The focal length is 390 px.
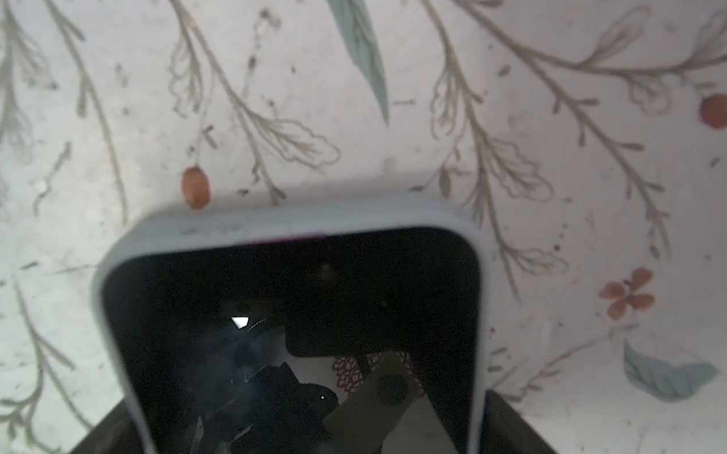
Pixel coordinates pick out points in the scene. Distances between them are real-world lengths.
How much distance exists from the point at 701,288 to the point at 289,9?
101mm

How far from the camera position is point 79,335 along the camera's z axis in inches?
3.10

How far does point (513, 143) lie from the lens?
0.074 metres

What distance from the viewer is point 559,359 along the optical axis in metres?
0.098

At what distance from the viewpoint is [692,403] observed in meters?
0.109

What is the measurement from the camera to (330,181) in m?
0.072

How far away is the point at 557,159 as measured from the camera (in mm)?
77

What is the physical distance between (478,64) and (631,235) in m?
0.048

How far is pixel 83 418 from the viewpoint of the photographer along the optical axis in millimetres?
88

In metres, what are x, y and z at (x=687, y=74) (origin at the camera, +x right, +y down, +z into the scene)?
(0.056, -0.025, 0.073)

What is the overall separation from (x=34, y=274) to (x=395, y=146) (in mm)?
75

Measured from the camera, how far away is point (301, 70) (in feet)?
0.207

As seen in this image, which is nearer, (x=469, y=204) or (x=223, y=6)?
(x=223, y=6)

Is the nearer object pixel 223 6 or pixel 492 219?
pixel 223 6

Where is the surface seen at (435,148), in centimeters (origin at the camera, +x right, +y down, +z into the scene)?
(1.3, -1.4, 7.2)

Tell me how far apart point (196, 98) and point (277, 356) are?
4.9cm

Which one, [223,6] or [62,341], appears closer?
[223,6]

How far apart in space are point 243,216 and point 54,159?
0.035 metres

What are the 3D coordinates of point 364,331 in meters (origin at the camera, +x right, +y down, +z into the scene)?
(0.000, 0.019, 0.081)

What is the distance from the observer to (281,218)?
0.070 m

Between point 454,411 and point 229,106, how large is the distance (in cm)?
7.4
